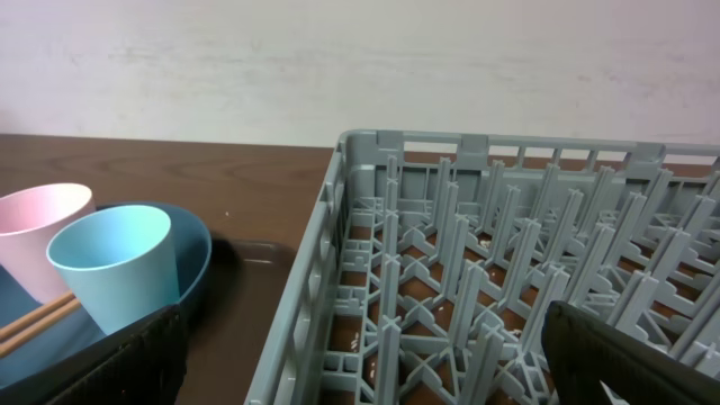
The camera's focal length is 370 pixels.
Input: The brown tray at (x=251, y=264) to the right of fingertips?
Output: No.
Input: Which way along the image's horizontal axis does the light blue cup need to go to meet the brown tray at (x=251, y=264)? Reply with left or right.
Output: Right.
